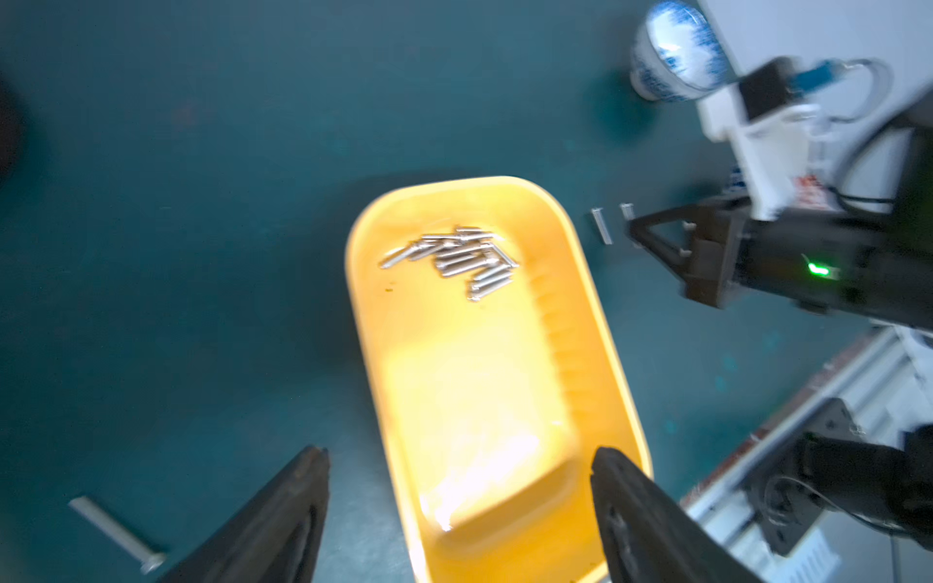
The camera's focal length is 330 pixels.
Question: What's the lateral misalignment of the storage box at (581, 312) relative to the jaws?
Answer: Estimate: 8.9cm right.

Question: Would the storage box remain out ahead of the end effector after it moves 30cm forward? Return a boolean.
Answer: false

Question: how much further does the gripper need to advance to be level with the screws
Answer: Close to 18.7cm.

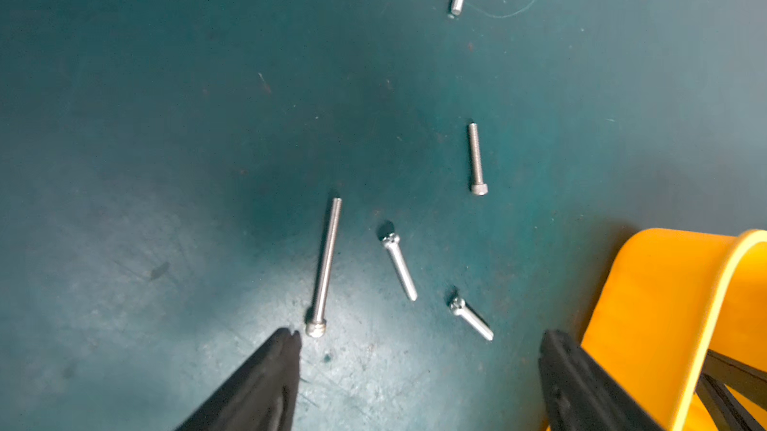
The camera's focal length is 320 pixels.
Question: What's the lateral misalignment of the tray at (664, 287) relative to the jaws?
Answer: Estimate: 13.6cm right.

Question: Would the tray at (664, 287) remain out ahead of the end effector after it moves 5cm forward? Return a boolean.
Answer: true

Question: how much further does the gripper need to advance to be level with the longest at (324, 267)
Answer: Close to 4.2cm.

